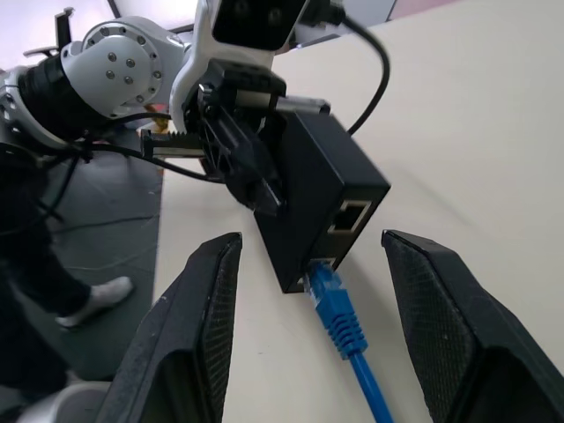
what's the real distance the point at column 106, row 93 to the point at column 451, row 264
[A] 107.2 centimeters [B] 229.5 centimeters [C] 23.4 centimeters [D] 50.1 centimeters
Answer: C
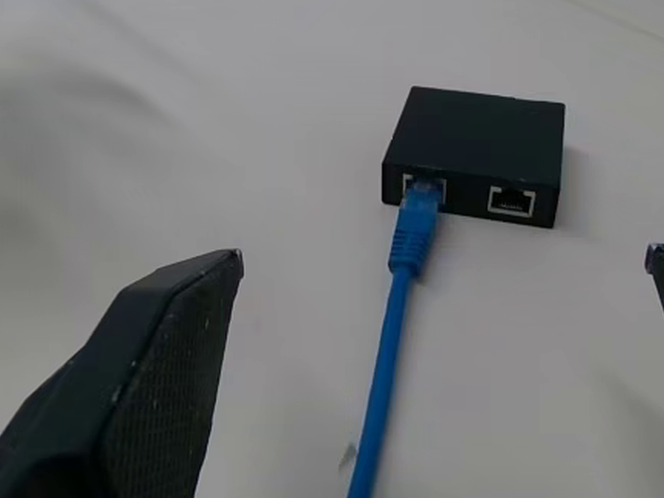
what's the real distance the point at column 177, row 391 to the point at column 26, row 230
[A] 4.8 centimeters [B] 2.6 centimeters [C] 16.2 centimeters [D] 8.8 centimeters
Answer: C
